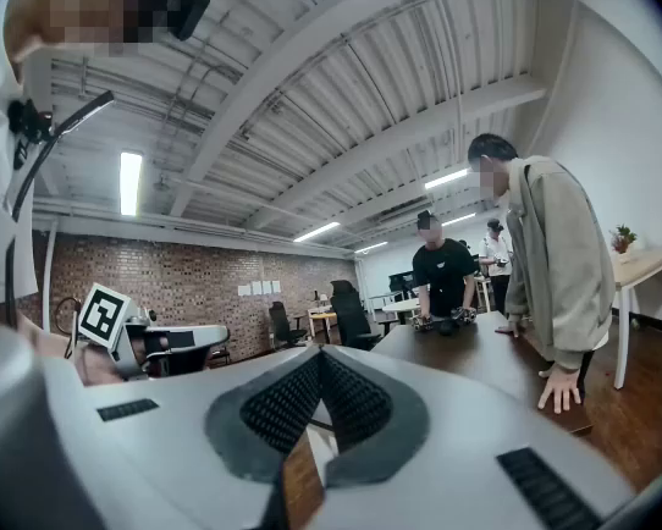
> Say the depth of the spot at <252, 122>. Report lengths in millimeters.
1536 millimeters, roughly.
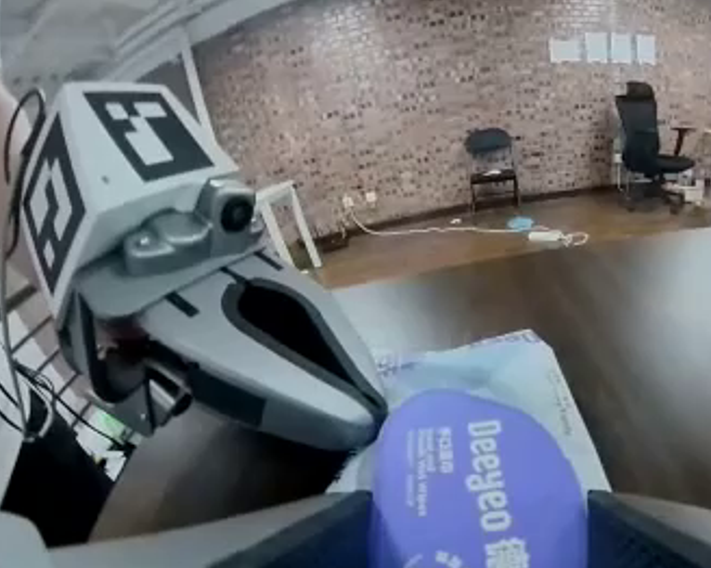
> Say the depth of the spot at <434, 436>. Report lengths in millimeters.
102 millimeters, roughly.
